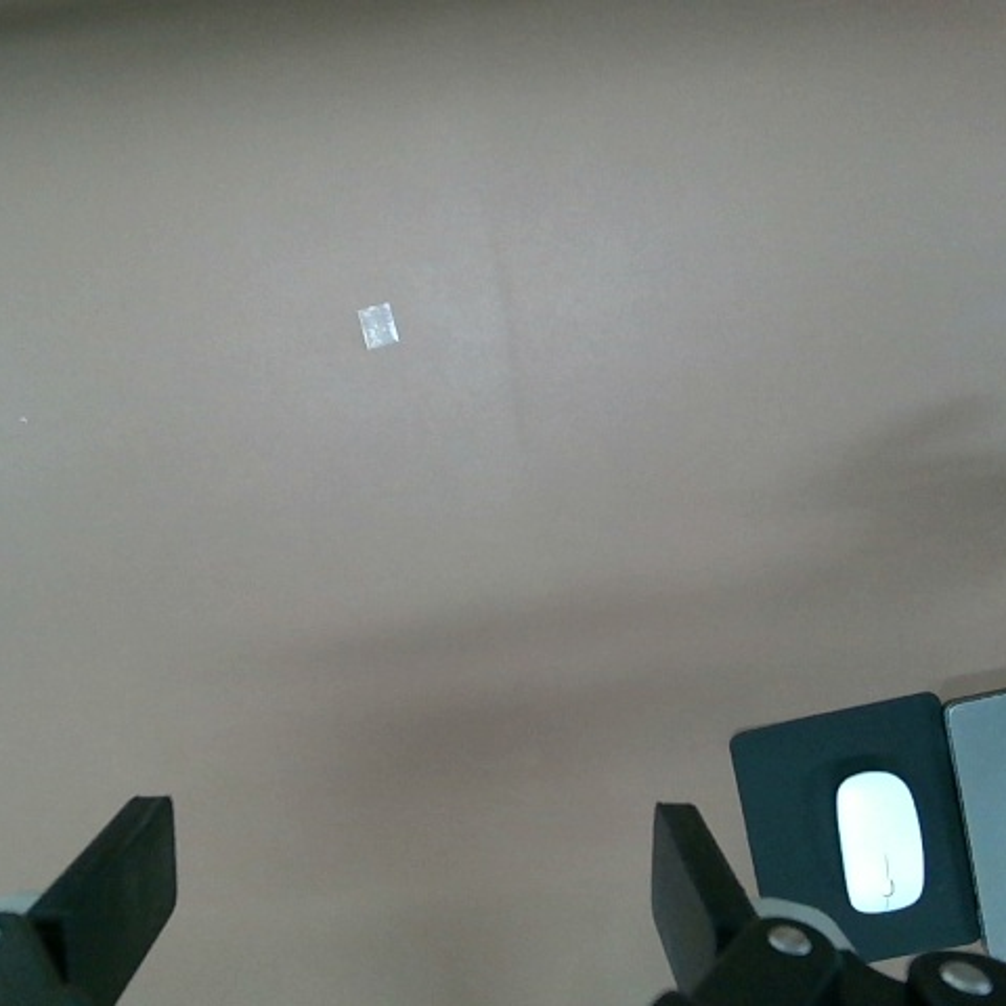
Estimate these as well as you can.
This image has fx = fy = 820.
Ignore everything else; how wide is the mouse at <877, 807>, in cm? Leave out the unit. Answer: 6.0
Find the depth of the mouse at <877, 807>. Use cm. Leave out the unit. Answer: 61.5
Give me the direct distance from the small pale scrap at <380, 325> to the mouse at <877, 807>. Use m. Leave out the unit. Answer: 0.524
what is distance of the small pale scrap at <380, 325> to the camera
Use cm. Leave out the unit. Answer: 60.2
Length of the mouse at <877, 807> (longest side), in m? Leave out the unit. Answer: 0.110
